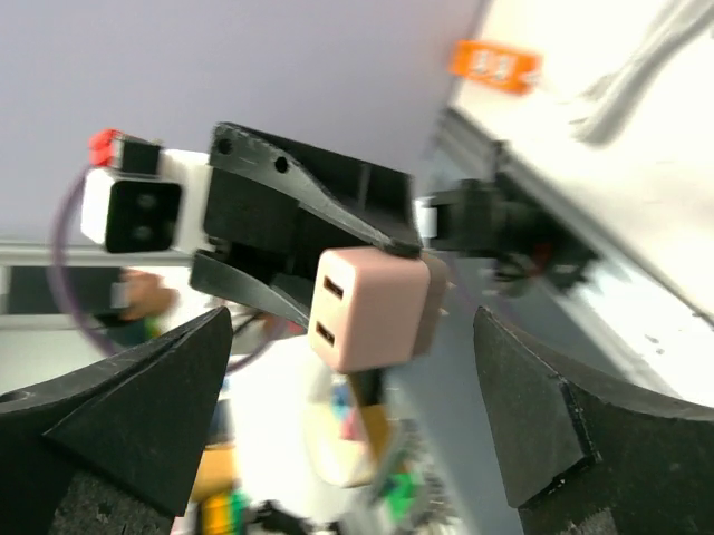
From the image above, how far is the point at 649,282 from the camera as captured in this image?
1.388 feet

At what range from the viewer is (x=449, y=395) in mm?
734

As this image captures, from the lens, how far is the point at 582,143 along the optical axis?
49.9 centimetres

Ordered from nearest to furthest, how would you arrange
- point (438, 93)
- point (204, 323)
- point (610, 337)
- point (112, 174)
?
point (204, 323) → point (112, 174) → point (610, 337) → point (438, 93)

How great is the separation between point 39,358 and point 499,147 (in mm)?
2711

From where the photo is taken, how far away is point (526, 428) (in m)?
0.10

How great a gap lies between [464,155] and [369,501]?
75.4 cm

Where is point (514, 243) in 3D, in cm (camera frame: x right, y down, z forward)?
(18.0, -2.6, 52.9)

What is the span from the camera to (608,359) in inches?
18.22

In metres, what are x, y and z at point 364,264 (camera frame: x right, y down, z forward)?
(-0.001, 0.000, 0.146)

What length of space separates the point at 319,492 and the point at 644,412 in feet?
5.30

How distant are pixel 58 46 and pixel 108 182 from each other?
0.46m

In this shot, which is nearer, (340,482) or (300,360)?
(340,482)

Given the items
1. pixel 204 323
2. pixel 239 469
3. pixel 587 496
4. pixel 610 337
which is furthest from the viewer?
pixel 239 469

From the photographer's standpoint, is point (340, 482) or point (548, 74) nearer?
point (548, 74)

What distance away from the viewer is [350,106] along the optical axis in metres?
0.69

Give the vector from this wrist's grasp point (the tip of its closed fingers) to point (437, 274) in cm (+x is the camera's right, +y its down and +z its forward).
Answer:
(3.2, -1.5, 1.3)

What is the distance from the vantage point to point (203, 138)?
651 millimetres

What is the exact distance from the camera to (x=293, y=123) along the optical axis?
681mm

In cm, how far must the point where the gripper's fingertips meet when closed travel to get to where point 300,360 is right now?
162.5

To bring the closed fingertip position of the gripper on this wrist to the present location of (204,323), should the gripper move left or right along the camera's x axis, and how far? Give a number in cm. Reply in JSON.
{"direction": "left", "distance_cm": 4.1}

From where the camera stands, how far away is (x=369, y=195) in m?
0.22

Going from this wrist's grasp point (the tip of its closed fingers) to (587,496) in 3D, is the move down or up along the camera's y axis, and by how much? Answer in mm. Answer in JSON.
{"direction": "down", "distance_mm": 19}

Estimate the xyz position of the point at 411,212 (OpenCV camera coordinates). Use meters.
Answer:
(0.021, -0.024, 0.200)

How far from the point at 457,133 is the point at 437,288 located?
2.018ft

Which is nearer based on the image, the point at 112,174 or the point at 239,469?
the point at 112,174

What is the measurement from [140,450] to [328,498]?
150.7 centimetres
